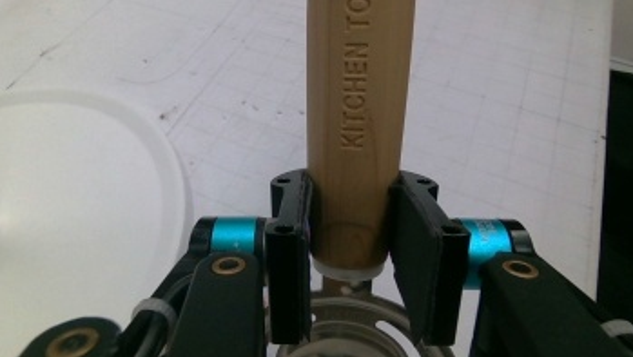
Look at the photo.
<question>What's the camera's distance to the spot at (136, 91), in cm?</question>
<answer>26.0</answer>
<question>Depth of the spot at (26, 180) from the viewer, in cm?</question>
<answer>20.7</answer>
<question>Which is further into the scene, the spot at (443, 299) or the spot at (209, 80)?</question>
<answer>spot at (209, 80)</answer>
<question>At what distance from the camera does the spot at (468, 183) appear, in cm?</question>
<answer>22.1</answer>
<question>Report the depth value at the spot at (572, 40). Answer in cm.</question>
<answer>29.0</answer>
<question>How much distance separates the camera from the spot at (594, 17), in cm?</question>
<answer>30.4</answer>
<question>The spot at (26, 180) from the spot at (594, 17), distance, in cm?</question>
<answer>40.2</answer>
<question>Length of the straight line joining the spot at (209, 80) and the spot at (136, 91), in cm?</question>
<answer>4.8</answer>
